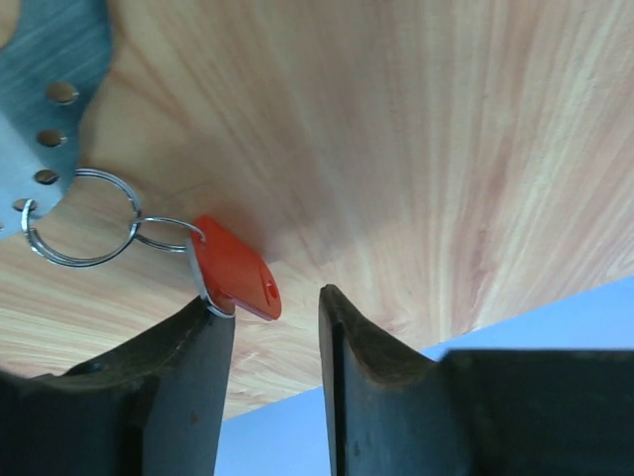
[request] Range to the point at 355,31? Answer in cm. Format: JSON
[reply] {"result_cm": 7.6}
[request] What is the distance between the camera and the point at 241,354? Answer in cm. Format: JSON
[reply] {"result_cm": 22.4}
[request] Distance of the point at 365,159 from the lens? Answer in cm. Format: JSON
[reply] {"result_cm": 11.0}
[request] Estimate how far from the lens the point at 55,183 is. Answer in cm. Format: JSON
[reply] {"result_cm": 8.1}
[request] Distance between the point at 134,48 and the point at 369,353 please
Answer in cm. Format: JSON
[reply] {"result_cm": 6.7}
